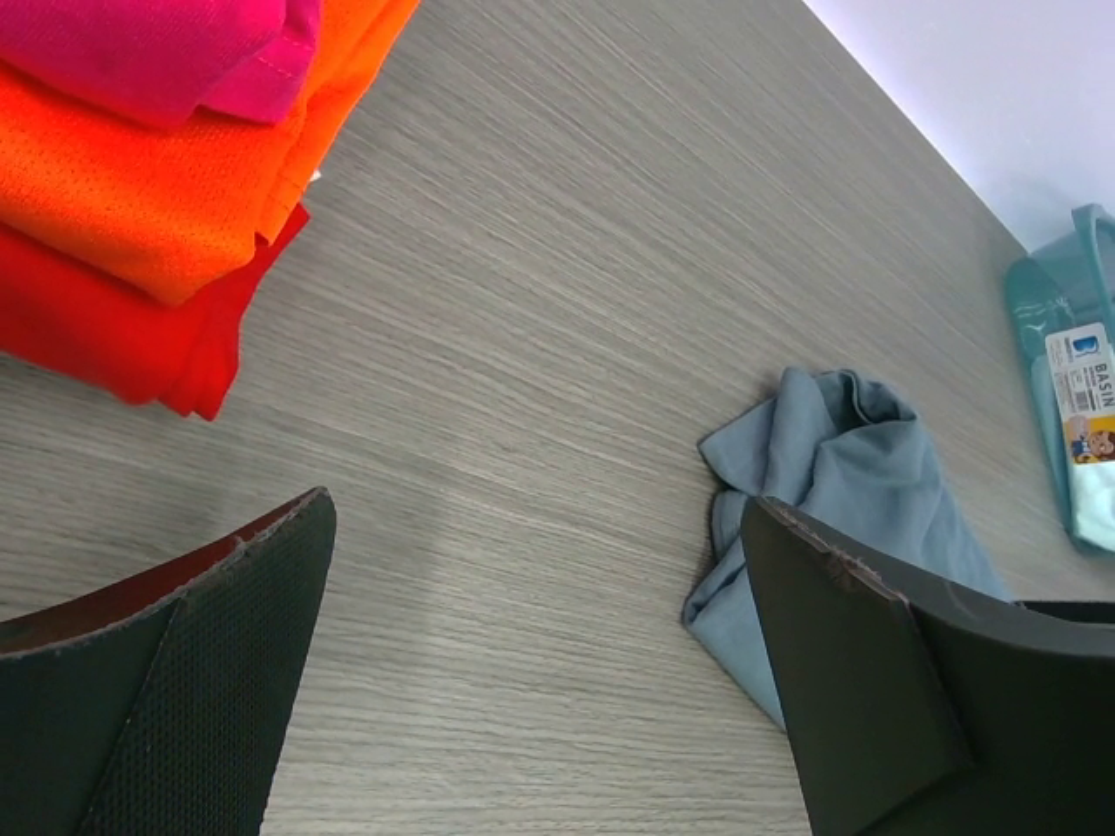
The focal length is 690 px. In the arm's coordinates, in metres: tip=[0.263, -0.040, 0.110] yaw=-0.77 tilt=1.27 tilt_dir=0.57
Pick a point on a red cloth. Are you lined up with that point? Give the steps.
Red cloth: pixel (79, 323)
Where the gripper would land if lowered straight down: (364, 552)
Offset right in the picture ≈ -0.089 m
Offset up in the picture ≈ 0.031 m
Picture right, in the arm's axes = (cos(yaw), sin(yaw)) = (cos(-0.77), sin(-0.77)) = (0.718, -0.696)
Picture up, in the arm's axes = (-sin(yaw), cos(yaw)) = (0.696, 0.718)
Move = offset right × picture right + offset up × picture up = -0.089 × (0.718, -0.696) + 0.031 × (0.696, 0.718) = (-0.042, 0.084) m
Target = tip + move = (0.263, -0.040) + (-0.042, 0.084) = (0.221, 0.044) m
Distance to move = √((-0.042)² + 0.084²) = 0.094 m
Lined up (within 0.02 m)? 0.094 ≥ 0.02, so no
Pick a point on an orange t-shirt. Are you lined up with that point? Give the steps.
Orange t-shirt: pixel (164, 209)
Where the gripper would land if lowered straight down: (364, 552)
Offset right in the picture ≈ -0.081 m
Offset up in the picture ≈ 0.044 m
Picture right, in the arm's axes = (cos(yaw), sin(yaw)) = (cos(-0.77), sin(-0.77)) = (0.718, -0.696)
Picture up, in the arm's axes = (-sin(yaw), cos(yaw)) = (0.696, 0.718)
Move = offset right × picture right + offset up × picture up = -0.081 × (0.718, -0.696) + 0.044 × (0.696, 0.718) = (-0.028, 0.088) m
Target = tip + move = (0.263, -0.040) + (-0.028, 0.088) = (0.235, 0.048) m
Distance to move = √((-0.028)² + 0.088²) = 0.092 m
Lined up (within 0.02 m)? 0.092 ≥ 0.02, so no
